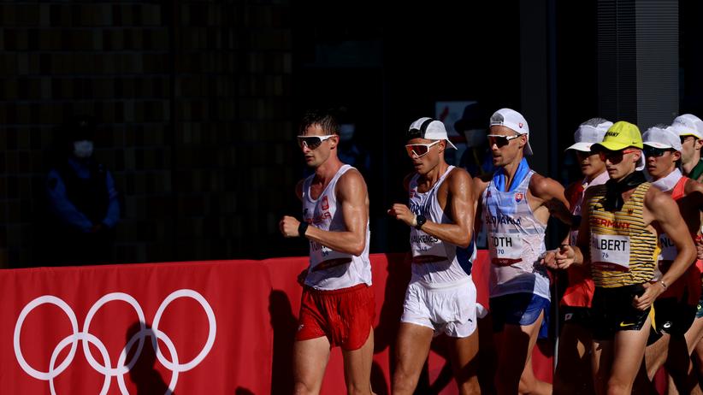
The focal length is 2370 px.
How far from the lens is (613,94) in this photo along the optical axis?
20.9 m

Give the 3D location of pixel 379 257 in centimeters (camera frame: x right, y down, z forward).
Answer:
(23, 49, 1934)

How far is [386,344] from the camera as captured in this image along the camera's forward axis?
19.4 m

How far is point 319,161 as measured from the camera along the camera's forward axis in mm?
16734

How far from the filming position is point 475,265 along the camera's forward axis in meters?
19.9

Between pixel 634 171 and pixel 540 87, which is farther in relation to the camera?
pixel 540 87

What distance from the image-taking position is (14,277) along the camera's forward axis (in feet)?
58.9

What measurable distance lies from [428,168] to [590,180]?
1.59 m

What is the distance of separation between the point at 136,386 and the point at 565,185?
8.74 m

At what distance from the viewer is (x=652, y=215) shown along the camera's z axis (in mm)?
15711

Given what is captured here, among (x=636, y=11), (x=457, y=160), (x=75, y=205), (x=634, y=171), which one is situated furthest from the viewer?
(x=457, y=160)

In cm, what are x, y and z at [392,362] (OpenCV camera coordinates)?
(33, 136, 1947)

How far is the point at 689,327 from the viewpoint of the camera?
18641 millimetres

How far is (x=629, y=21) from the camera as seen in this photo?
818 inches

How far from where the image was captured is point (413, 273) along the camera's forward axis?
1787 centimetres

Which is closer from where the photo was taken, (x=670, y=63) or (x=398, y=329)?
(x=398, y=329)

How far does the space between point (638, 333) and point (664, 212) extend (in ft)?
2.69

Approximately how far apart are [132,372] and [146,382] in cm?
13

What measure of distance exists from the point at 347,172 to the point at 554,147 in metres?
6.11

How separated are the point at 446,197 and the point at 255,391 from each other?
2.44m

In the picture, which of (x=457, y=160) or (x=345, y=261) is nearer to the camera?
(x=345, y=261)

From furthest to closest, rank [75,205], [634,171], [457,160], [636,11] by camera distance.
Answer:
[457,160] → [75,205] → [636,11] → [634,171]

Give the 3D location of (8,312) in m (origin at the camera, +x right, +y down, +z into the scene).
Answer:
(-2.59, 0.87, 17.89)
